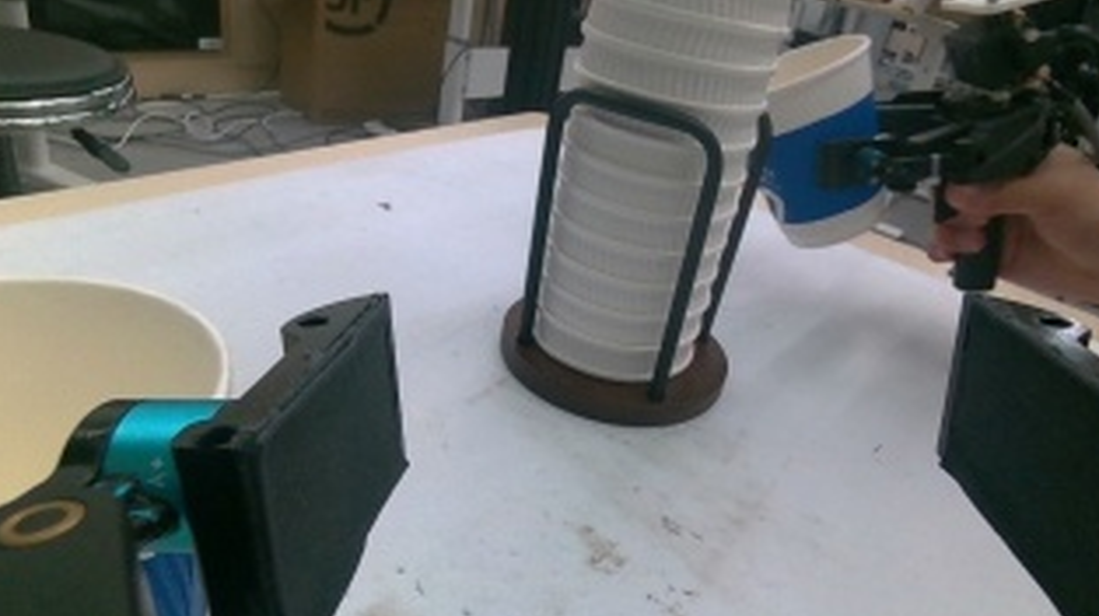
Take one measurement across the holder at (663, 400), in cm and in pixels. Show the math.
Physical size ≈ 12.7 cm
Edges: (602, 417), (662, 105)
Size in the image = √((662 - 602)² + (417 - 105)²) = 318 px
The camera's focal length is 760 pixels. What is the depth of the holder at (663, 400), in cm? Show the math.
Distance = focal length · physical size / size in the image = 760 · 12.7 / 318 = 30.4 cm
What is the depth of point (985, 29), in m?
0.378
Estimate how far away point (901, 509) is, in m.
0.310
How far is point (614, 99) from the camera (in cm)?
27.4
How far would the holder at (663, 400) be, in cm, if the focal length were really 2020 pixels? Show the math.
Distance = focal length · physical size / size in the image = 2020 · 12.7 / 318 = 80.7 cm
